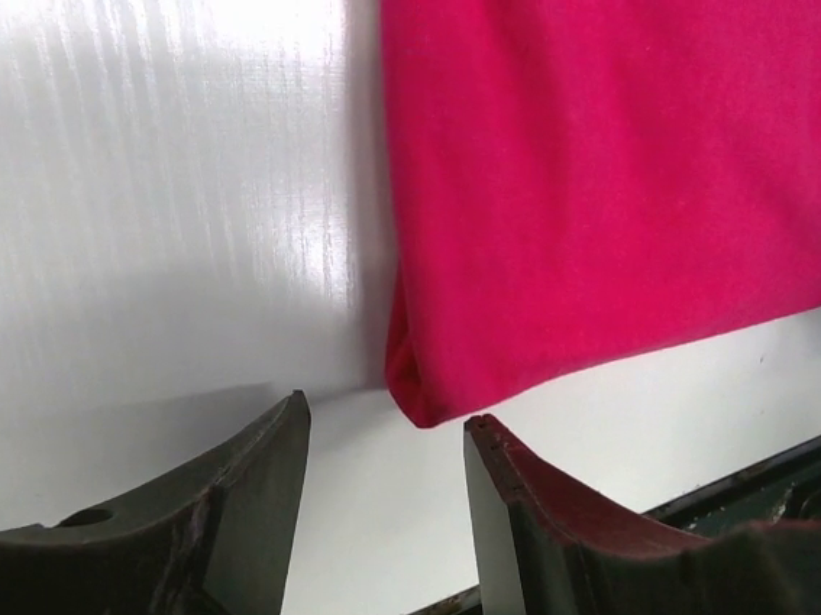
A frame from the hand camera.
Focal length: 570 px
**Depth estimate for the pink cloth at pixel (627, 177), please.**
0.165 m

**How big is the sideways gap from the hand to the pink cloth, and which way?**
Right: 0.071 m

